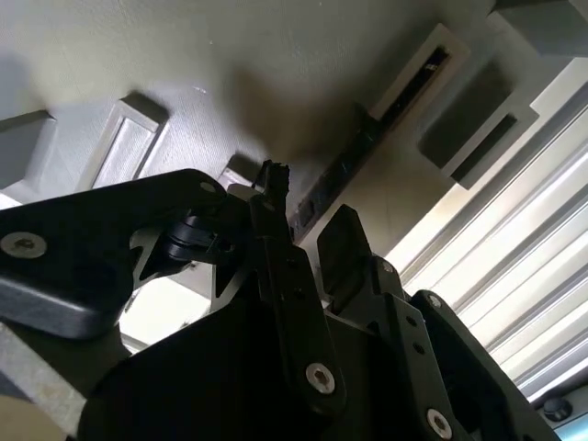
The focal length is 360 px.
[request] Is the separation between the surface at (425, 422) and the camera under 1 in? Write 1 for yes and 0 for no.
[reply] 0
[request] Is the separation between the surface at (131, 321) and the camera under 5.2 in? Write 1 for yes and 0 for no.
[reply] 0
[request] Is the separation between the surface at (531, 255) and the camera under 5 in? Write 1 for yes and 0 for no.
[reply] 0
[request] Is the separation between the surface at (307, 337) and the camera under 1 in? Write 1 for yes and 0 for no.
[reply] 0
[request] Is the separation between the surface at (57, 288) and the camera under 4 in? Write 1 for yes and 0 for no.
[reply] 1
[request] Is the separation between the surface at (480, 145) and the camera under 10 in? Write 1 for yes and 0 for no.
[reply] 1
